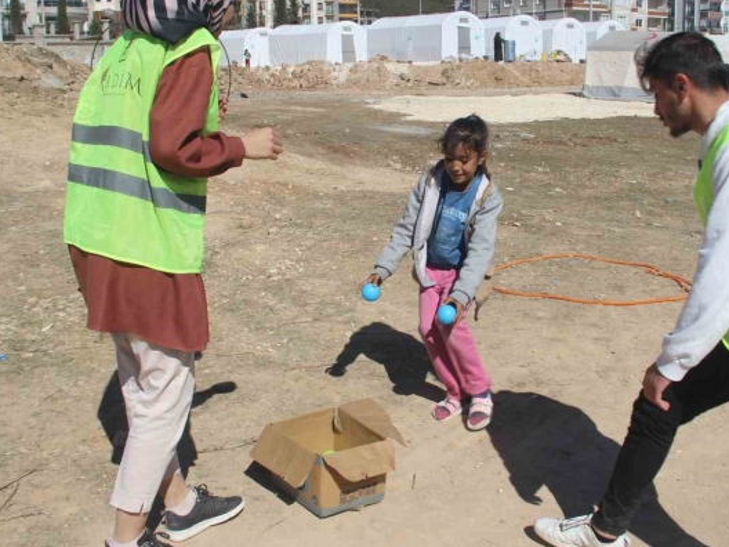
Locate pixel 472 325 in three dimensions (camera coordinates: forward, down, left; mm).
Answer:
(5599, 335, -703)

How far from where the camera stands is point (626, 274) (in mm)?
6856

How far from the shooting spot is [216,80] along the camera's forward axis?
2.81 m

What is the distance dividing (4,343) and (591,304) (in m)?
3.81

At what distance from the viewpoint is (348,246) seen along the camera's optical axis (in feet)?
24.8

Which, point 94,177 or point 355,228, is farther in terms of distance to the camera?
point 355,228

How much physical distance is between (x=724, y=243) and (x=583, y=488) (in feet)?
5.39

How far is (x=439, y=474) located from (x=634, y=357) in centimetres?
187

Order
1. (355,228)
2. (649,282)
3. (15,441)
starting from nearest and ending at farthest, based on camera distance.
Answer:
(15,441)
(649,282)
(355,228)

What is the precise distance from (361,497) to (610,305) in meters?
3.16

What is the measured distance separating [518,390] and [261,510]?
1.75 m

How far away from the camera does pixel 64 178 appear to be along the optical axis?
373 inches

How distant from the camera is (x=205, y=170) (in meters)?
2.69

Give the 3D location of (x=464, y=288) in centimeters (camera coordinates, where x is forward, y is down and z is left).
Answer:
(404, 7, -47)

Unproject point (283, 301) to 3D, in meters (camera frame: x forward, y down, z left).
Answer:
(6.10, 0.20, 0.56)

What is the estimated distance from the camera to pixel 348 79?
1549 inches

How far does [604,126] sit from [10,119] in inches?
525

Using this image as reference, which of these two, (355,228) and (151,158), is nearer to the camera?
(151,158)

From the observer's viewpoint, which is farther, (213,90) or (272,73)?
(272,73)

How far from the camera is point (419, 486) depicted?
3710mm

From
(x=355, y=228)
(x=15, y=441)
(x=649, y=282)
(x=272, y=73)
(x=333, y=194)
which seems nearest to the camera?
(x=15, y=441)

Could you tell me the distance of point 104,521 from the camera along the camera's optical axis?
3.42m

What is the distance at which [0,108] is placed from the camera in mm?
12929
